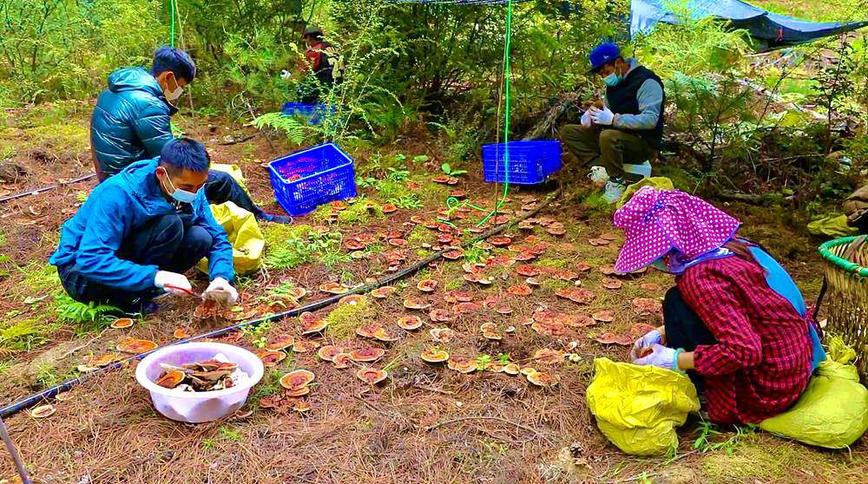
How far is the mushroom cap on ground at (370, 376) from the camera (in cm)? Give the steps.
Edge pixels: (356, 374), (387, 378)
Actual size ≈ 17.7 cm
Apparent size = sqrt((387 - 356)^2 + (378 - 374)^2) = 31 px
Focal length ≈ 610 px
Distance = focal length * actual size / apparent size = 610 * 17.7 / 31 = 348.3 cm
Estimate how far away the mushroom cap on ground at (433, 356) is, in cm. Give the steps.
Edge pixels: (420, 356), (449, 356)
Actual size ≈ 17.4 cm
Apparent size = 449 - 420 = 29 px
Distance = focal length * actual size / apparent size = 610 * 17.4 / 29 = 366.0 cm
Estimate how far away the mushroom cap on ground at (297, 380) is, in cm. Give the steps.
Edge pixels: (280, 385), (314, 374)
Actual size ≈ 19.8 cm
Apparent size = sqrt((314 - 280)^2 + (385 - 374)^2) = 36 px
Distance = focal length * actual size / apparent size = 610 * 19.8 / 36 = 335.5 cm
